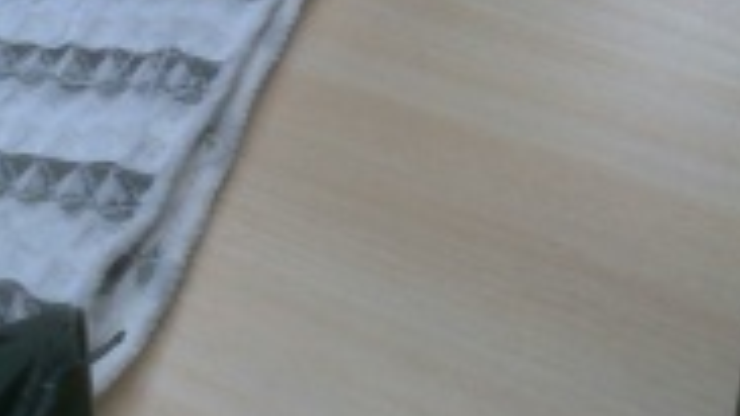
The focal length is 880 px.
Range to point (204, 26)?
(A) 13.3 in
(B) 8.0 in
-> B
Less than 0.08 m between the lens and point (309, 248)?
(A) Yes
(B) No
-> B
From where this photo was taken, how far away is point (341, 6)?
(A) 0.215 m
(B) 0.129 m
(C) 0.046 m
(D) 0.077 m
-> A
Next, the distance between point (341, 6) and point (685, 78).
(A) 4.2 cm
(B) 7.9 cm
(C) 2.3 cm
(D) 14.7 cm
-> B
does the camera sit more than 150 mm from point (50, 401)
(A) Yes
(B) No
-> B
